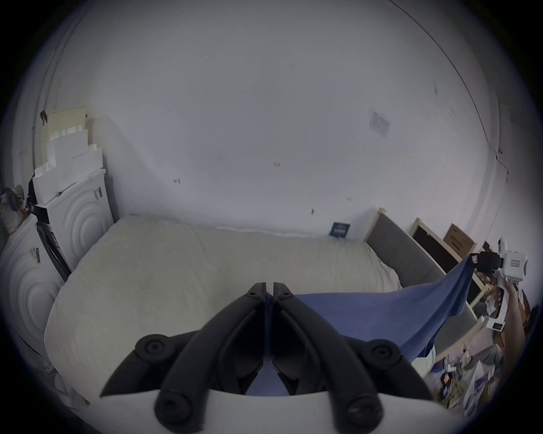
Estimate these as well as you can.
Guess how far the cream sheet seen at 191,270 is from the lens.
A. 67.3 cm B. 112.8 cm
A
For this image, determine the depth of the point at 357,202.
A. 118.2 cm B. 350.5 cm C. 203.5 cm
A
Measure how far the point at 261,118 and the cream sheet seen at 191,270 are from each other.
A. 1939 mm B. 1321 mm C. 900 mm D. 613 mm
C
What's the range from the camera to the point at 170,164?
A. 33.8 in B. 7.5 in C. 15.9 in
A
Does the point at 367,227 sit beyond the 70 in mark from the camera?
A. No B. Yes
A
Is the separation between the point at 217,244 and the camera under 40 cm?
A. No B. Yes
A
